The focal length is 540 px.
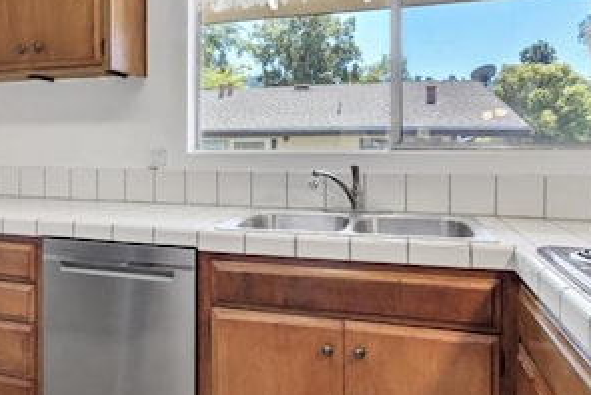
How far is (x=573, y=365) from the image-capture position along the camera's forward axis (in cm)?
116

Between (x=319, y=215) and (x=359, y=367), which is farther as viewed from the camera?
(x=319, y=215)

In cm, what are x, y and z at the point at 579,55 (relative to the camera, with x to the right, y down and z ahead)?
(106, -55, 221)

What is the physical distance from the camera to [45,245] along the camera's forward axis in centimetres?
192

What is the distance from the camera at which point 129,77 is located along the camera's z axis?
2471mm

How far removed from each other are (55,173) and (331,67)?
1465 millimetres

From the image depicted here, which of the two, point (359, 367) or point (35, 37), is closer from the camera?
point (359, 367)

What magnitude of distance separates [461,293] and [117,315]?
111cm

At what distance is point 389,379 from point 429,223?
2.24ft

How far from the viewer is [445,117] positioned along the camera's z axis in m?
2.35

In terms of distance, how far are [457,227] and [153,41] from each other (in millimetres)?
1556

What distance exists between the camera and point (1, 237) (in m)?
1.98

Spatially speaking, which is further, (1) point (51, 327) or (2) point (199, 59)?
(2) point (199, 59)

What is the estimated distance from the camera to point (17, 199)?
2553 mm

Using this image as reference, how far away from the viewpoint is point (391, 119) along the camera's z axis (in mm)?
2379

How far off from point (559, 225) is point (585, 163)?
0.31m

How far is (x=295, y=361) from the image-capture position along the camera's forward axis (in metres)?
1.76

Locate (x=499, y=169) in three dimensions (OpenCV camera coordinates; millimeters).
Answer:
(767, -122, 2247)

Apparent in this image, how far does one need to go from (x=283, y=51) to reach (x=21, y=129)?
1438mm

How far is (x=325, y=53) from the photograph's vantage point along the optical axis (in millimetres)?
2437

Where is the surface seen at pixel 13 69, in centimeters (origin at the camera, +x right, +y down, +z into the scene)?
(-131, -59, 230)
